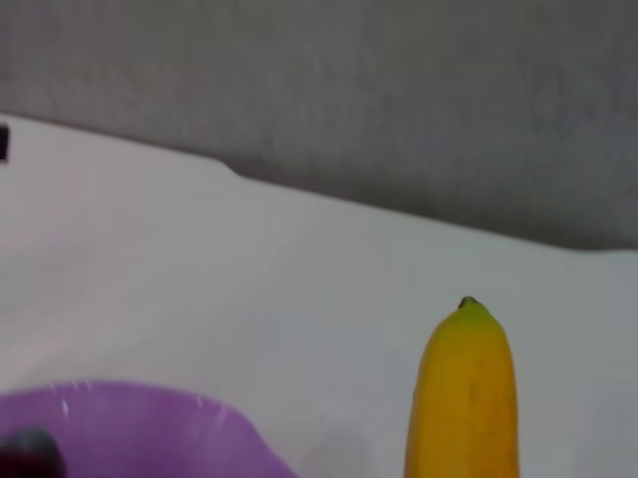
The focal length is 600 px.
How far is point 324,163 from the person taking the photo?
1.948 feet

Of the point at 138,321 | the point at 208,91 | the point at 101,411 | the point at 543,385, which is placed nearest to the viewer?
the point at 101,411

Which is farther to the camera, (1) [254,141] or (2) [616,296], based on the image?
(1) [254,141]

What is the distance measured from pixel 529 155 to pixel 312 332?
0.25 meters

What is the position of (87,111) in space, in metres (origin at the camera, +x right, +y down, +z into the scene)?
(-0.278, -0.151, 0.709)

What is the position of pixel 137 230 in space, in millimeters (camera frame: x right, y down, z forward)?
(-154, -8, 494)

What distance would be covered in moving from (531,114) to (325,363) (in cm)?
27.5

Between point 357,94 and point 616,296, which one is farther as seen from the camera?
point 357,94

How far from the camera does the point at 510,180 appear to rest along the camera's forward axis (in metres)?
0.52

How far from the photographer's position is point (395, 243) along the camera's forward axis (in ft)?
1.58

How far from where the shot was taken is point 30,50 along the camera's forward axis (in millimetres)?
698

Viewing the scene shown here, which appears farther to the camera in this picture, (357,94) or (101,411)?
(357,94)

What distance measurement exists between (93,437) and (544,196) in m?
0.39

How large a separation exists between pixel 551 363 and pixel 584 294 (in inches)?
3.34

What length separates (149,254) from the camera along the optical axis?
1.517ft

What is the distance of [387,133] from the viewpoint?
0.56 metres

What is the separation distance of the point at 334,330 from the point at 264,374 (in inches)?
2.30

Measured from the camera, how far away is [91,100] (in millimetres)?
697

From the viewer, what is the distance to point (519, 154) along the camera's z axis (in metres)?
0.51

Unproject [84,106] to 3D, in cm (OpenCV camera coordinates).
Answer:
(-28.0, -15.6, 70.7)

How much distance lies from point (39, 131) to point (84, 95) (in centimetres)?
6.5

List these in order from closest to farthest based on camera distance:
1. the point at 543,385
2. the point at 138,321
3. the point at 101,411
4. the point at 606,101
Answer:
1. the point at 101,411
2. the point at 543,385
3. the point at 138,321
4. the point at 606,101

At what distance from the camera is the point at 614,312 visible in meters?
0.41
